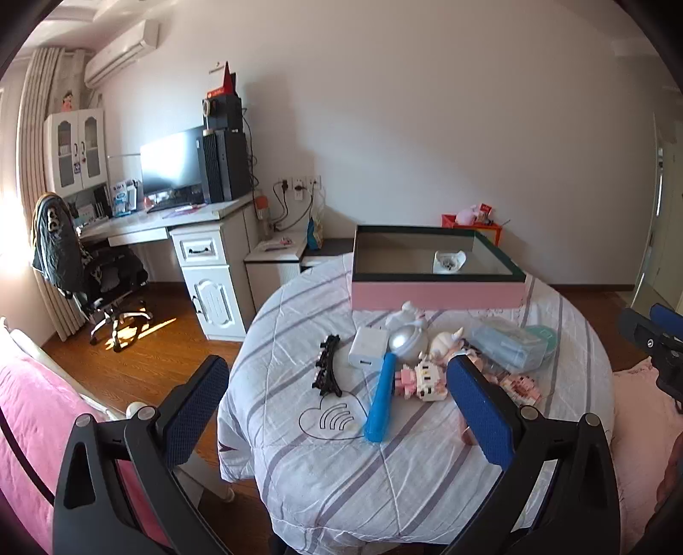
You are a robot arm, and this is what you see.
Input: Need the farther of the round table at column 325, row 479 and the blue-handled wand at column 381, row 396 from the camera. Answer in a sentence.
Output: In terms of distance to the camera, between the round table at column 325, row 479 and the blue-handled wand at column 381, row 396 the larger belongs to the blue-handled wand.
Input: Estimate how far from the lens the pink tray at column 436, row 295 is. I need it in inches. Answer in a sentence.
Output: The pink tray at column 436, row 295 sits 14.2 inches from the camera.
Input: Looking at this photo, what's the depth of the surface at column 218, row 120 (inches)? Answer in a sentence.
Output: The camera sees the surface at column 218, row 120 at a depth of 41.4 inches.
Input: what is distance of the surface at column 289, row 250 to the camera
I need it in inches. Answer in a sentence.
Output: The surface at column 289, row 250 sits 52.0 inches from the camera.
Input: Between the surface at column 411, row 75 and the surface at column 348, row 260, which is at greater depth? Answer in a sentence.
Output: Comparing the surface at column 411, row 75 with the surface at column 348, row 260, the object at greater depth is the surface at column 411, row 75.
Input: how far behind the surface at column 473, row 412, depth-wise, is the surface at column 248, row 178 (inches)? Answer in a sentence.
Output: Along the optical axis, the surface at column 248, row 178 lies beyond the surface at column 473, row 412 by 50.7 inches.
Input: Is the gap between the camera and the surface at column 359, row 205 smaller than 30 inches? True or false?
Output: false
